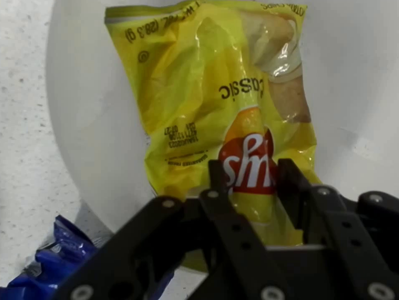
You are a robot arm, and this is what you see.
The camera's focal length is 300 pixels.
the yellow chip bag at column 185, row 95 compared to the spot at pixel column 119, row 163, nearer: the yellow chip bag at column 185, row 95
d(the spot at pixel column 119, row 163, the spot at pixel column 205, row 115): 0.09 metres
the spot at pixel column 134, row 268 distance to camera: 0.09 metres
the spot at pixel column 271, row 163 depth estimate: 0.16 metres
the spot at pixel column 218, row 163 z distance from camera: 0.16 metres
